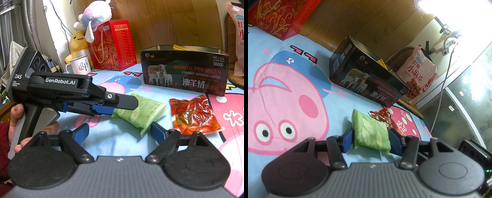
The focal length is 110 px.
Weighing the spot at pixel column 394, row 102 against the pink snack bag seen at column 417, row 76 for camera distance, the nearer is the spot at pixel column 394, row 102.
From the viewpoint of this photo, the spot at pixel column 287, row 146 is 3.3 inches away.
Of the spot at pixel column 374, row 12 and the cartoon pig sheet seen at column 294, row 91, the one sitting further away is the spot at pixel column 374, row 12.
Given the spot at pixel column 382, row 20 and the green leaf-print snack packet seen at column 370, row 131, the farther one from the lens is the spot at pixel column 382, row 20.
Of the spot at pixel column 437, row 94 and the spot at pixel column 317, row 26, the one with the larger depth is the spot at pixel column 437, row 94.
